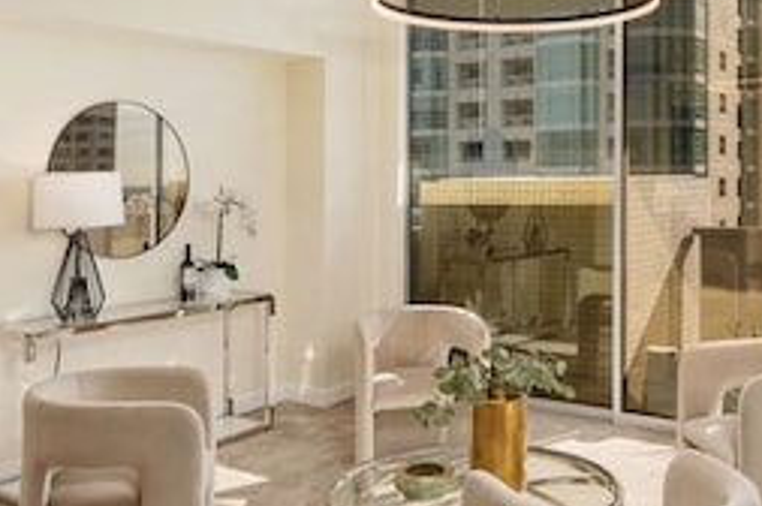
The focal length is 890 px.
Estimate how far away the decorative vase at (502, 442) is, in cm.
312.5
